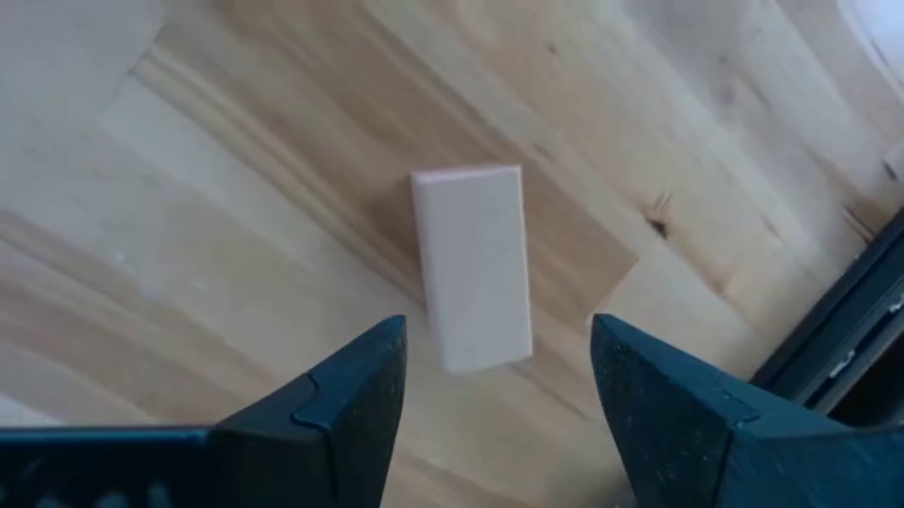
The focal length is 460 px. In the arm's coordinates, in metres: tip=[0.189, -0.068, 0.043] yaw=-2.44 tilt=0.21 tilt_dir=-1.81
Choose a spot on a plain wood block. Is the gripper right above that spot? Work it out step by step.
Plain wood block: at (469, 253)
Where the gripper would land: (475, 287)
Offset right in the image ≈ -0.002 m
Offset up in the image ≈ 0.011 m
Image right, in the arm's axes = (cos(yaw), sin(yaw)) = (cos(-2.44), sin(-2.44)) = (-0.764, -0.645)
Image up, in the arm's axes = (-sin(yaw), cos(yaw)) = (0.645, -0.764)
Move = offset right × image right + offset up × image up = -0.002 × (-0.764, -0.645) + 0.011 × (0.645, -0.764) = (0.009, -0.007) m
Goal = tip + move = (0.189, -0.068) + (0.009, -0.007) = (0.198, -0.075) m
Length of the move = √(0.009² + (-0.007)²) = 0.011 m
Lined up (within 0.02 m)? 0.011 < 0.02, so yes
